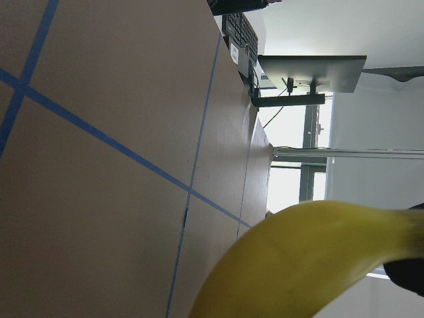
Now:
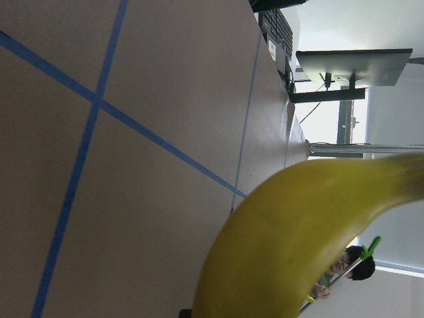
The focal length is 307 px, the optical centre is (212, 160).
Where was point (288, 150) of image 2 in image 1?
[250, 153]
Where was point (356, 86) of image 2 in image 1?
[317, 92]
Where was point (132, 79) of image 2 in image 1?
[66, 67]
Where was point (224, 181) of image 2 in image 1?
[178, 181]
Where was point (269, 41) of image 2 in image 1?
[232, 44]
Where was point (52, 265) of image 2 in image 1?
out of view
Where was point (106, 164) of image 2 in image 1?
[33, 156]
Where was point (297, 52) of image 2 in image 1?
[259, 56]
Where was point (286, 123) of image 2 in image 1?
[248, 126]
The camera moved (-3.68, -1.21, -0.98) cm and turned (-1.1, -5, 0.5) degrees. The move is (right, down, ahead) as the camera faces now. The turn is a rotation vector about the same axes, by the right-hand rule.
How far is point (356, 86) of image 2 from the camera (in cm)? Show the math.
In image 1: (317, 92)
Lens distortion: small
Without the rotation = (317, 92) rotated by (1.1, 5, -0.5) degrees = (348, 82)
Shift in x = 348 - 356 = -8 px, too small to triangulate
Depth ≈ 124.1 cm
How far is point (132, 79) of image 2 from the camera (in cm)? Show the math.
In image 1: (66, 67)
Lens distortion: small
Without the rotation = (66, 67) rotated by (1.1, 5, -0.5) degrees = (96, 65)
Shift in x = 96 - 132 = -36 px
Pixels from centre = 96 - 212 = -116 px
Depth = (focal length · move right - pixels from centre · move ahead) / shift = (307 · (-3.68) - (-116) · (-0.98)) / (-36) = (-1129.76 - 113.68) / (-36) = -1243.44 / (-36) = 34.5 cm
